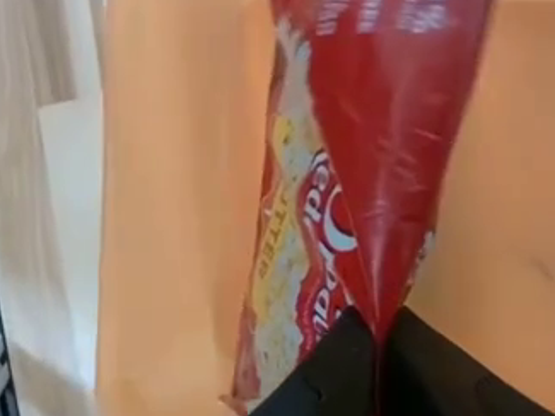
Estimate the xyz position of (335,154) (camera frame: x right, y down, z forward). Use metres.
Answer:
(0.011, -0.010, 0.099)

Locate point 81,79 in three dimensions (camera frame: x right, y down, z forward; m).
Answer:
(-0.094, -0.062, 0.274)

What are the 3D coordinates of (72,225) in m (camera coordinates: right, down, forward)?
(-0.103, 0.010, 0.287)

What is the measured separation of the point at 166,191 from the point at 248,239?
0.156 feet

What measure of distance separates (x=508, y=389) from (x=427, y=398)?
0.01 meters

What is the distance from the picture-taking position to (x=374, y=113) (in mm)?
90

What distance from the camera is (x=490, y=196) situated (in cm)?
20.2

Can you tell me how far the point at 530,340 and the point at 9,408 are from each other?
289 mm

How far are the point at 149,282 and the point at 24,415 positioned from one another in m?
0.12

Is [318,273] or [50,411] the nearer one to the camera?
[318,273]

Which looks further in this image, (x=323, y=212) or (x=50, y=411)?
(x=50, y=411)

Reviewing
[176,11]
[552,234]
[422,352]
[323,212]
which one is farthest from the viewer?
[176,11]

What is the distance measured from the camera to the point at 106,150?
0.27 m

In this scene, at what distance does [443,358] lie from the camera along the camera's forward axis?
3.01 inches

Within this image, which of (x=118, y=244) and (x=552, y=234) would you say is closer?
(x=552, y=234)

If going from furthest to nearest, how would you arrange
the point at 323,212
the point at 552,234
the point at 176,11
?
the point at 176,11 → the point at 552,234 → the point at 323,212

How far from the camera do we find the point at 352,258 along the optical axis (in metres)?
0.10

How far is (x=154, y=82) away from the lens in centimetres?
25.8

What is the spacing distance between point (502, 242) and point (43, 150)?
225 mm

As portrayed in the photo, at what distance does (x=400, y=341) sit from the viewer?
0.08 m

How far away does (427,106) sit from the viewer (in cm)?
8.6

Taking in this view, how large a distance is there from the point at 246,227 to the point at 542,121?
0.419ft

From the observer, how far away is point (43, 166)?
0.949 ft
